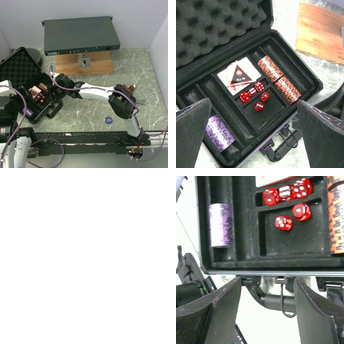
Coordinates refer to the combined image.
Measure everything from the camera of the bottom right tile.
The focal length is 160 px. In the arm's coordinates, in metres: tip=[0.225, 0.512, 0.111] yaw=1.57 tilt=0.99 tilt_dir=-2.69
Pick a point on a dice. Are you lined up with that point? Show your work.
Dice: at (287, 199)
Spot straight below the gripper: (289, 276)
Error right in the image ≈ -0.018 m
Error up in the image ≈ 0.101 m
Image right, in the arm's axes = (cos(yaw), sin(yaw)) = (cos(1.57), sin(1.57)) = (0.001, 1.000)
Image up, in the arm's axes = (-sin(yaw), cos(yaw)) = (-1.000, 0.001)
Move = error right × image right + error up × image up = -0.018 × (0.001, 1.000) + 0.101 × (-1.000, 0.001) = (-0.101, -0.018) m
Target = tip + move = (0.225, 0.512) + (-0.101, -0.018) = (0.124, 0.494) m
Distance to move = √((-0.101)² + (-0.018)²) = 0.103 m
Lined up (within 0.02 m)? 0.103 ≥ 0.02, so no
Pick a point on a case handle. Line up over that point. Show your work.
Case handle: at (276, 302)
Spot straight below the gripper: (289, 276)
Error right in the image ≈ -0.037 m
Error up in the image ≈ -0.043 m
Image right, in the arm's axes = (cos(yaw), sin(yaw)) = (cos(1.57), sin(1.57)) = (0.001, 1.000)
Image up, in the arm's axes = (-sin(yaw), cos(yaw)) = (-1.000, 0.001)
Move = error right × image right + error up × image up = -0.037 × (0.001, 1.000) + (-0.043) × (-1.000, 0.001) = (0.043, -0.037) m
Target = tip + move = (0.225, 0.512) + (0.043, -0.037) = (0.268, 0.475) m
Distance to move = √(0.043² + (-0.037)²) = 0.057 m
Lined up to begin with (within 0.02 m)? 0.057 ≥ 0.02, so no
